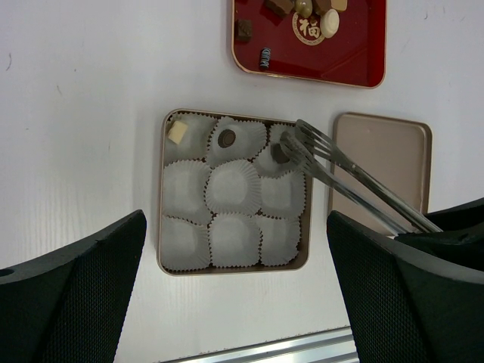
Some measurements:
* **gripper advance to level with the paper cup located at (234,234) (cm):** 10.7
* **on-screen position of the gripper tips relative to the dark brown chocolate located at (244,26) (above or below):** below
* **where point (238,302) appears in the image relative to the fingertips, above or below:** below
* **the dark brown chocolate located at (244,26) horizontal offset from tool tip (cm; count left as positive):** -0.9
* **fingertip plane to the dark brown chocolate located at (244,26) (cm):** 31.9
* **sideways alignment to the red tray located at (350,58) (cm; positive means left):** -16.8
